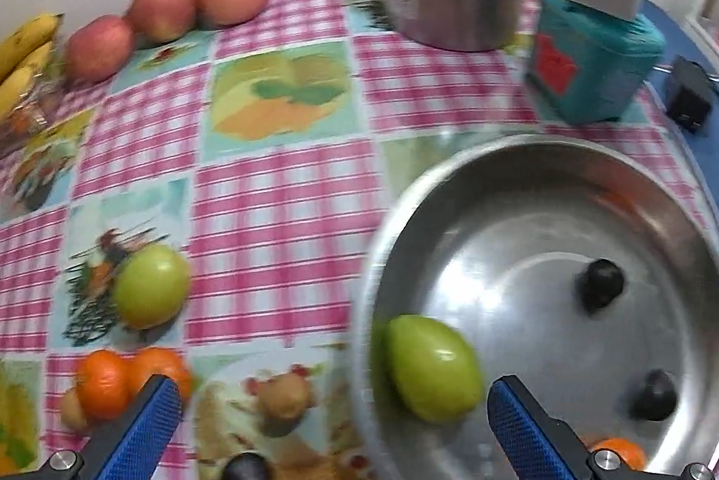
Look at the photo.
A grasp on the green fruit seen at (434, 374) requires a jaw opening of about 1.5 in.
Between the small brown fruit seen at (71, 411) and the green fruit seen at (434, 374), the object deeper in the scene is the small brown fruit.
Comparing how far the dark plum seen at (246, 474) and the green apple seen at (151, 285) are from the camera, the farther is the green apple.
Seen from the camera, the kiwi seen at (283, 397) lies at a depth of 6.7 in.
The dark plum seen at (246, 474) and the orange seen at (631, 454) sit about 7.3 in from each other.
